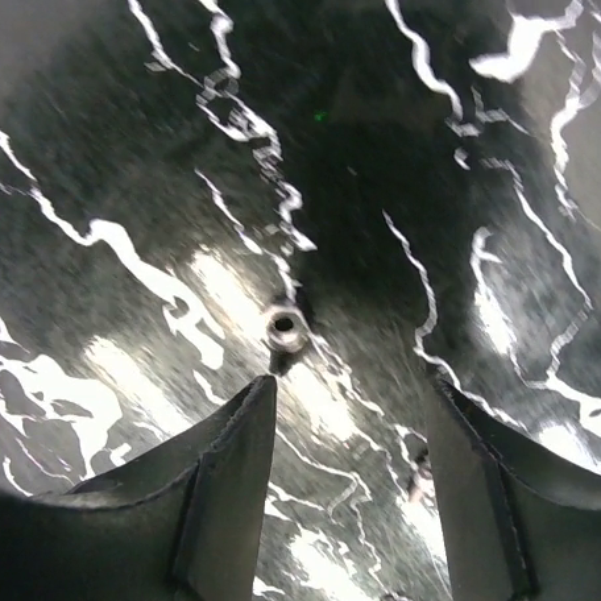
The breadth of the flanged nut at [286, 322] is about 1.2 cm.
